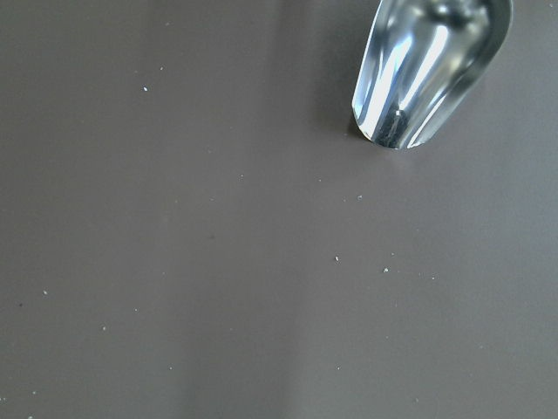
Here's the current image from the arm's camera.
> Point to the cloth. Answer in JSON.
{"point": null}
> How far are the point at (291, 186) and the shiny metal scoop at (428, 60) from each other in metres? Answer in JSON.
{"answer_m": 0.146}
